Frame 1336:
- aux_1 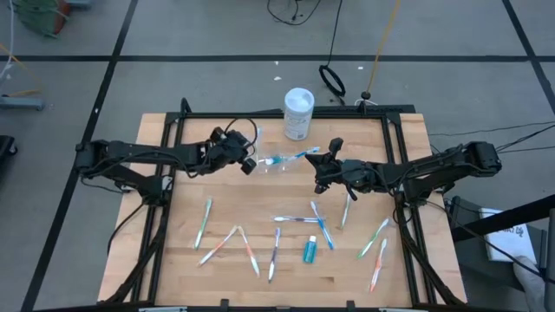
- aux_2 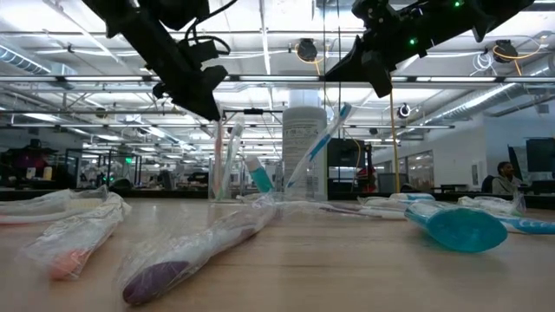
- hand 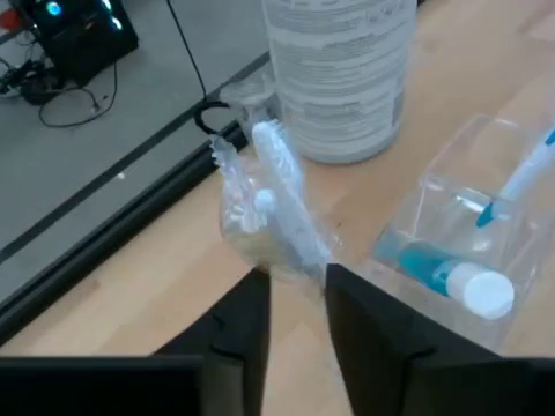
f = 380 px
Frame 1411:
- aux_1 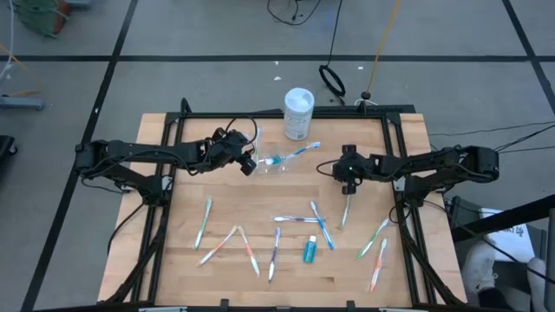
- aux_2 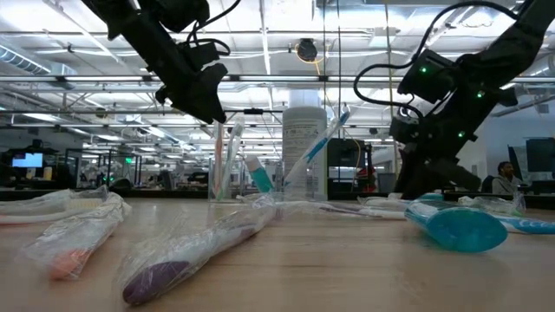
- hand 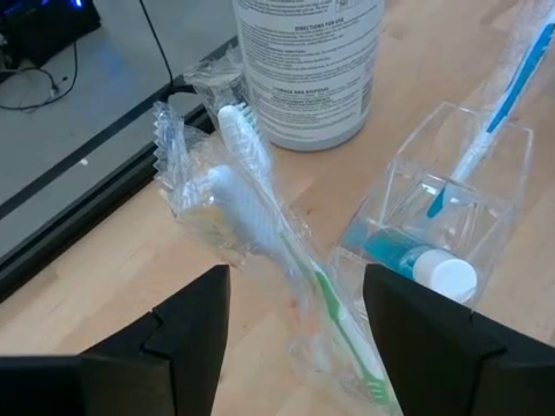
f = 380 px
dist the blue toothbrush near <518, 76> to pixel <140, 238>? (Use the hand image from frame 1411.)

I'd say 277 millimeters.

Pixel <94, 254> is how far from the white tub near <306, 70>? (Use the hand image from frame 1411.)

Roughly 217 millimeters.

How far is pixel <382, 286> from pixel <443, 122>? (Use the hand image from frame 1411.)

Approximately 284 millimeters.

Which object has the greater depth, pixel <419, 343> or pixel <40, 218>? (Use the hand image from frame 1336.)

Pixel <40, 218> lies farther out.

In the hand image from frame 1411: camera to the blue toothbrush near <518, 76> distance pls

Looks like 212 millimeters.

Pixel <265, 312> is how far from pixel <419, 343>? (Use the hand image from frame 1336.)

34 millimeters

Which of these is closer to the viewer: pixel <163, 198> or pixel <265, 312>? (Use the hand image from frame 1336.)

Pixel <265, 312> is nearer.

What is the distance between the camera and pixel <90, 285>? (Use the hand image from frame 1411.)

Looks like 280 millimeters.

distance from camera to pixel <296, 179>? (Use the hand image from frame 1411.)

316 millimeters.

